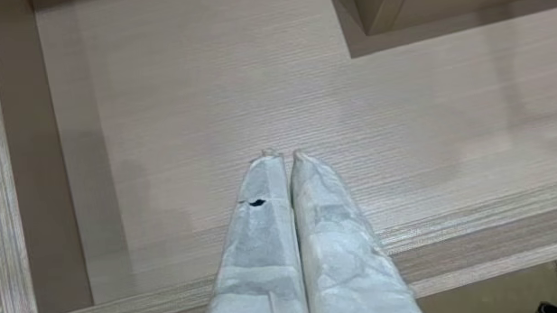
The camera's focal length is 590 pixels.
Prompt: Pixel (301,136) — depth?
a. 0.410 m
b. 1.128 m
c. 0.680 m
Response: a

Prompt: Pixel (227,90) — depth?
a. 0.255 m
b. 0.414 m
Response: b

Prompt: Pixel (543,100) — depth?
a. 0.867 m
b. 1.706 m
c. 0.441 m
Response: c

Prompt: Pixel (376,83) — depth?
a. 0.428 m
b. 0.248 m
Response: a

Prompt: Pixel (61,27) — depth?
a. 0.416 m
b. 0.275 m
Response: a

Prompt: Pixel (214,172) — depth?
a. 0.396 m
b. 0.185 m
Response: a

